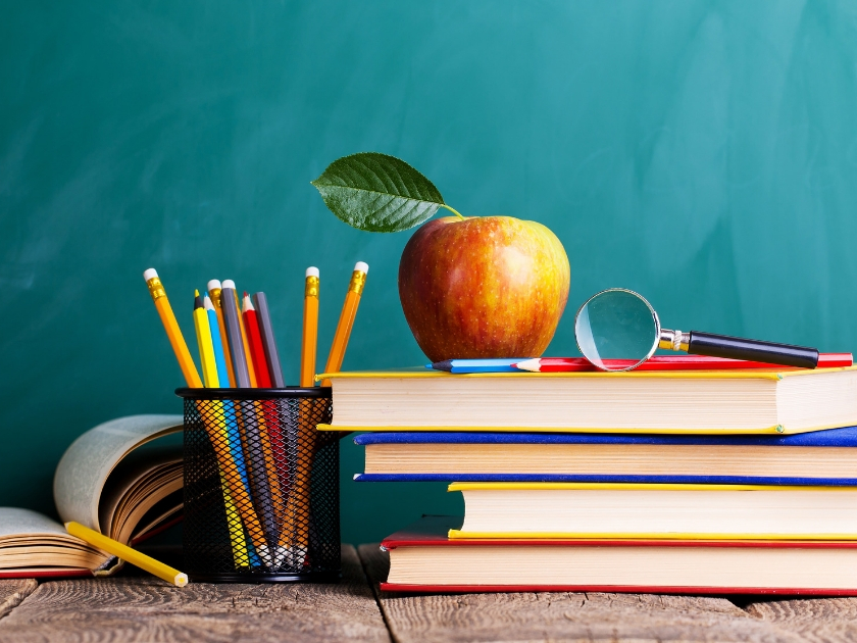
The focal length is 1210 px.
Say the depth of the red book cover at <440, 535>. In mm, please.
=> Approximately 561 millimeters.
Distance of the hardcover book at <654, 458> from the lens? In mm, please.
=> Approximately 545 millimeters.
Estimate the true distance between the blue pencil at <230, 414> and the hardcover book at <654, 458>. In mm, please.
=> Approximately 206 millimeters.
i need the depth for the colored pencil at <673, 362>
In mm, please.
=> Approximately 561 millimeters.
How far from the camera would you say the yellow book cover at <612, 402> is? In mm, please.
=> Approximately 544 millimeters.
depth from camera for the blue pencil at <230, 414>
In mm, please.
=> Approximately 599 millimeters.
Point <759, 28> and point <252, 363>: which of them is farther from the lens?
=> Point <759, 28>.
Does the gap between the lens and point <565, 22> exceed 2000 millimeters? Write 1 for yes and 0 for no.
=> 0
